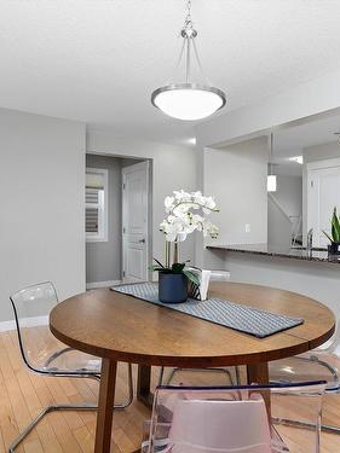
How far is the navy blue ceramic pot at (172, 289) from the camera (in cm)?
183.1
